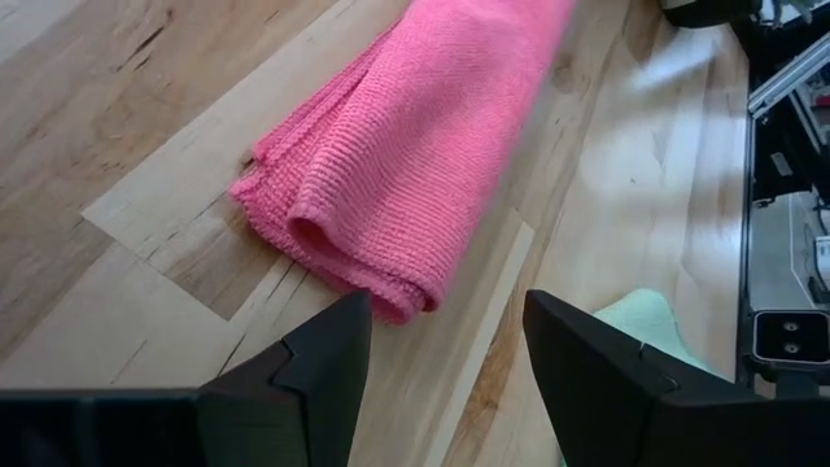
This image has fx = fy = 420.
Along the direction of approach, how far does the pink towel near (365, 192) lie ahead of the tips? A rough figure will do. 3 centimetres
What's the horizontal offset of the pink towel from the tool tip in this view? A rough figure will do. 3 centimetres left
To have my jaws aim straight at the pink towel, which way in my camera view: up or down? up
